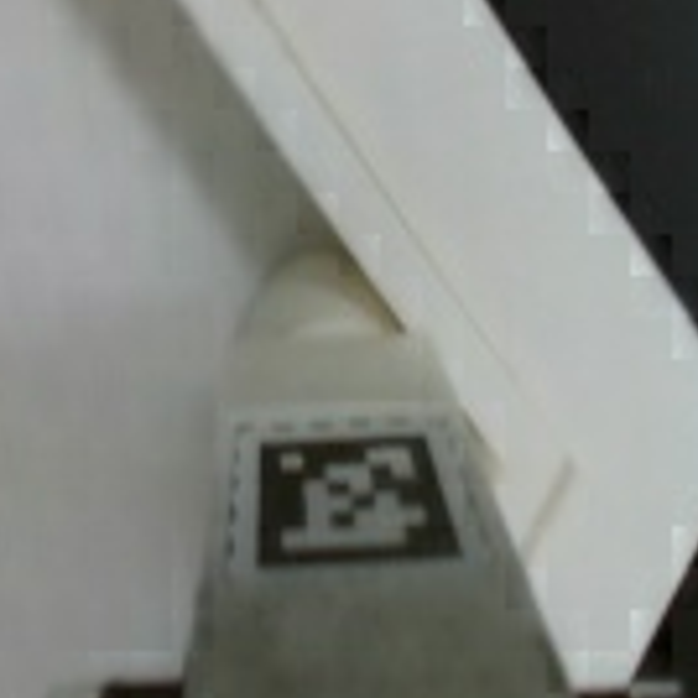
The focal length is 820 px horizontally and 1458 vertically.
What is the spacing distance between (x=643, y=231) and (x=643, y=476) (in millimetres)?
35

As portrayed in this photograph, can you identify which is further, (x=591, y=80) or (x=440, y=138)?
(x=591, y=80)

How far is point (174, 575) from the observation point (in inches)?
6.04

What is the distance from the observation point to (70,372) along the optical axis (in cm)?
14.6

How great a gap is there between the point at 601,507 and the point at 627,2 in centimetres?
5.3

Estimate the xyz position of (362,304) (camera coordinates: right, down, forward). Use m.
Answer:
(0.002, -0.004, 0.129)

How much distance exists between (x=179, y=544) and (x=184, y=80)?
0.048 m

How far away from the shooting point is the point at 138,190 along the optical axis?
5.58 inches

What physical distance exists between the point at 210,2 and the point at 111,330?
47 millimetres

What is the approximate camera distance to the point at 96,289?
5.66 inches

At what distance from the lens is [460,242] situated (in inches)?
4.83

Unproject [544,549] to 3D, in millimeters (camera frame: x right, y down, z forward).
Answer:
(31, 18, 132)

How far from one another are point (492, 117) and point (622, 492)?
0.131ft

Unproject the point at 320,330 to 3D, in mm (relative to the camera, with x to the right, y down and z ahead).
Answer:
(-4, -2, 126)

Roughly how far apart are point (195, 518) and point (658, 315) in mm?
82

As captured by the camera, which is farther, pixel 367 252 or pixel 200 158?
pixel 200 158

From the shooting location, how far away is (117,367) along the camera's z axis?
0.480ft

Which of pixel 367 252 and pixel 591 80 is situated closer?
pixel 367 252

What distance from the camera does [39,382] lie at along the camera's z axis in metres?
0.145

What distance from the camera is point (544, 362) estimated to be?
0.416 ft

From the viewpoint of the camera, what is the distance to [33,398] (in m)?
0.146
